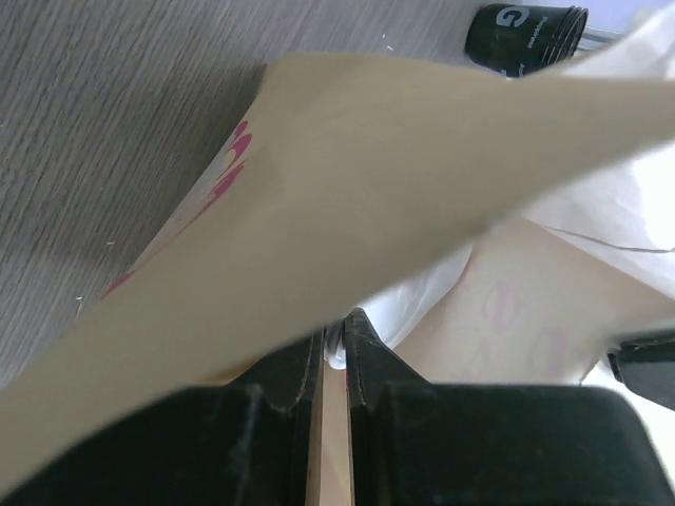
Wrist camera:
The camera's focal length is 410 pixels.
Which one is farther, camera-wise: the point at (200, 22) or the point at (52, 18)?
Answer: The point at (200, 22) is more distant.
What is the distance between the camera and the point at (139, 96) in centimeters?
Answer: The point at (139, 96) sits about 20.0 centimetres away.
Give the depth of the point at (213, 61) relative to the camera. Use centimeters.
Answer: About 22.4 centimetres.
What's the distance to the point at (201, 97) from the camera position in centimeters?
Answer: Around 22.9 centimetres.
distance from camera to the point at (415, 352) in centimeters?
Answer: Its depth is about 22.7 centimetres.
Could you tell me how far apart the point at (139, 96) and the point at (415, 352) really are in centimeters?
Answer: Around 19.3 centimetres.
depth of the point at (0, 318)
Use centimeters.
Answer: Close to 19.7 centimetres.
